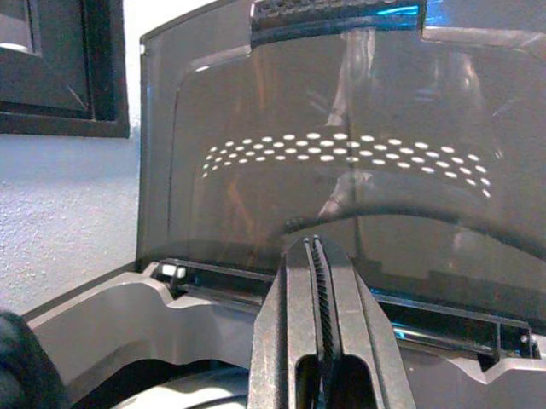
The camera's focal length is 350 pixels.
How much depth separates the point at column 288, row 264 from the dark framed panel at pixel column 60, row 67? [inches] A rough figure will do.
15 in
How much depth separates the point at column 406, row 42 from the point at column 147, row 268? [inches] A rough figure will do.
4 in
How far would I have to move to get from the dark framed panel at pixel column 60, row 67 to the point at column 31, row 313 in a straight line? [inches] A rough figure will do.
14 in
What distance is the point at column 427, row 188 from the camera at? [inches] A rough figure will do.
12 in
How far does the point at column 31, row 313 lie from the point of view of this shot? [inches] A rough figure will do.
12 in
